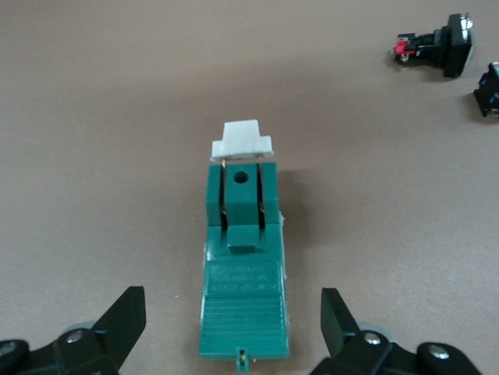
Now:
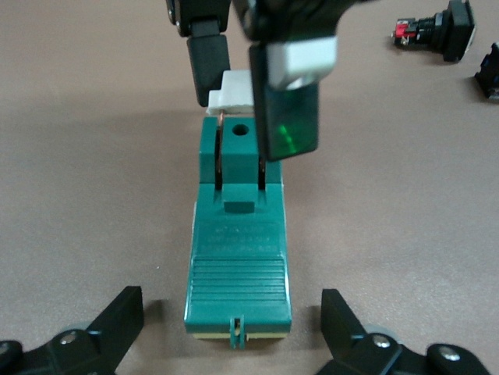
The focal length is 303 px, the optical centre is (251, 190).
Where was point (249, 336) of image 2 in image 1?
[255, 358]
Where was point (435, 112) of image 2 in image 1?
[431, 133]
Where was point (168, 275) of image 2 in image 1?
[185, 303]
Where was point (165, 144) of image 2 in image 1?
[178, 177]
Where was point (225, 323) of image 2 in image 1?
[232, 354]
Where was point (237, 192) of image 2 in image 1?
[240, 234]
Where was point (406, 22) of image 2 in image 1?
[406, 38]
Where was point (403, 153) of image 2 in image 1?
[398, 179]
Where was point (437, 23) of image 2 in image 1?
[436, 41]
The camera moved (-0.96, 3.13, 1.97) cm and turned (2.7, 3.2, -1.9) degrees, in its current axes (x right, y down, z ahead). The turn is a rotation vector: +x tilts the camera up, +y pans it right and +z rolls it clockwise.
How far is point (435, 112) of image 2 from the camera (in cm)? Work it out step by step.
In image 1: (431, 133)
Lens distortion: small
Without the rotation = (431, 133) rotated by (-2.7, -3.2, 1.9) degrees = (409, 155)
Parallax in y = 155 - 112 = 43 px
Pixels from centre = 155 - 190 = -35 px
Depth = (focal length × move down - pixels from centre × move ahead) / parallax = (303 × 3.13 - (-35) × 1.97) / 43 = (948.39 - (-68.95)) / 43 = 1017.34 / 43 = 23.7 cm
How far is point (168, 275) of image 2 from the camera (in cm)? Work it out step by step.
In image 1: (185, 303)
Lens distortion: small
Without the rotation = (185, 303) rotated by (-2.7, -3.2, 1.9) degrees = (161, 319)
Parallax in y = 319 - 275 = 44 px
Pixels from centre = 319 - 190 = 129 px
Depth = (focal length × move down - pixels from centre × move ahead) / parallax = (303 × 3.13 - 129 × 1.97) / 44 = (948.39 - 254.13) / 44 = 694.26 / 44 = 15.8 cm
